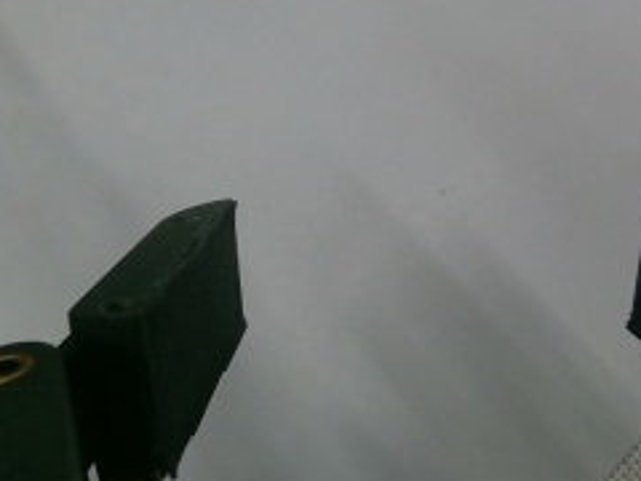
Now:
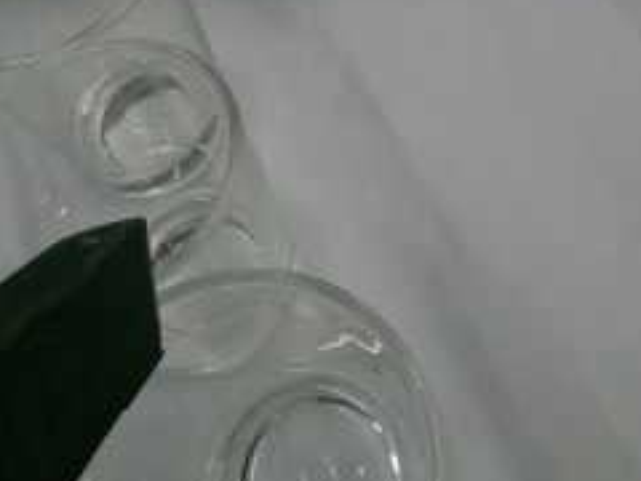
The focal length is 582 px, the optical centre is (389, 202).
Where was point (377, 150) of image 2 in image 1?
[20, 115]
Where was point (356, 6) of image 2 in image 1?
out of view
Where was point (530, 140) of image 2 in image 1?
[226, 62]
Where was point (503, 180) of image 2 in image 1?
[193, 121]
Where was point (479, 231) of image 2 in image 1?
[164, 196]
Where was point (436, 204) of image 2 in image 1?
[104, 171]
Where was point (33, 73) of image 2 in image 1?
out of view
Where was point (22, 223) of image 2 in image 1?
out of view
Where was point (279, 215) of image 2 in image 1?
out of view
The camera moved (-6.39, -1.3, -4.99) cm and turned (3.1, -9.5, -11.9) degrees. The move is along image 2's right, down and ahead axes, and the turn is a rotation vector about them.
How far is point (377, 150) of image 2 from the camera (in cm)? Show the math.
Match in image 1: (20, 115)
Lens distortion: small
Without the rotation = (20, 115) rotated by (-3.1, 9.5, 11.9) degrees = (165, 95)
Disparity in x = 165 − 377 = -212 px
Pixels from centre = 165 − 389 = -224 px
Depth = (focal length × move right − pixels from centre × move ahead) ÷ disparity = (582 × (-6.39) − (-224) × (-4.99)) ÷ (-212) = (-3718.98 − 1117.76) ÷ (-212) = -4836.74 ÷ (-212) = 22.8 cm
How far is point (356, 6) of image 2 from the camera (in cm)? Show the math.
Match in image 1: out of view, so can't triangulate
Depth by eye ≈ 26.0 cm
